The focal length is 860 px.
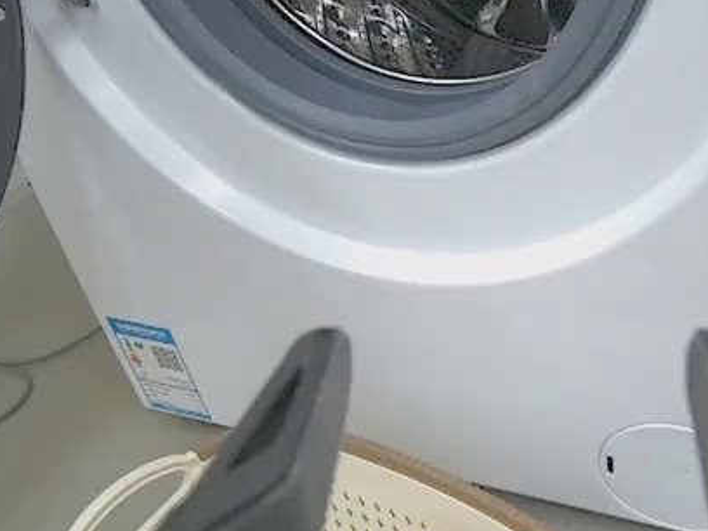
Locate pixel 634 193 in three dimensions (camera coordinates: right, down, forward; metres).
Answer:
(0.157, -0.041, 0.462)

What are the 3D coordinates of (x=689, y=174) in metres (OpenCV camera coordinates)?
(0.176, -0.049, 0.429)

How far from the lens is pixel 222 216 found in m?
0.615

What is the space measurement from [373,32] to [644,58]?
434 mm

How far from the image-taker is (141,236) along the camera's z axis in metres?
0.672

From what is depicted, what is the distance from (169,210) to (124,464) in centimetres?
30.1

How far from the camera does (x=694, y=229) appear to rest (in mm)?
438

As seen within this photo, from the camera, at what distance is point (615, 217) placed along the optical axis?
0.475m

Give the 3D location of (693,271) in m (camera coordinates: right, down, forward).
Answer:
(0.189, 0.002, 0.454)

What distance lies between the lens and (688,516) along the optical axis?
576 millimetres

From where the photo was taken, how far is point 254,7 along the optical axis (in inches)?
23.37

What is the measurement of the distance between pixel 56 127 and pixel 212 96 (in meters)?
0.131

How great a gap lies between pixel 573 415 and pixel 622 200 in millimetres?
171

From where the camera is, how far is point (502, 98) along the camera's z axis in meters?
0.472

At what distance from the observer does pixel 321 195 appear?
0.584 metres

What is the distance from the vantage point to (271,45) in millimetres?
586
